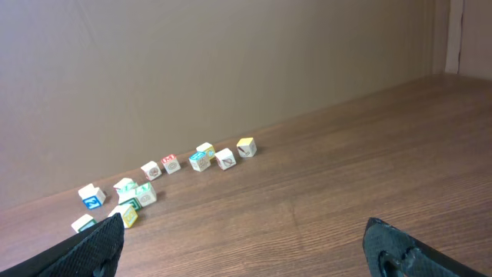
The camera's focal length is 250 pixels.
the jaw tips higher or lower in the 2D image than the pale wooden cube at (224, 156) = lower
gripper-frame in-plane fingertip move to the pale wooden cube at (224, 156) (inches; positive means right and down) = (-1.6, 6.9)
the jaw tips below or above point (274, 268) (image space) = above
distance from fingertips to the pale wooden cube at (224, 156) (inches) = 16.4
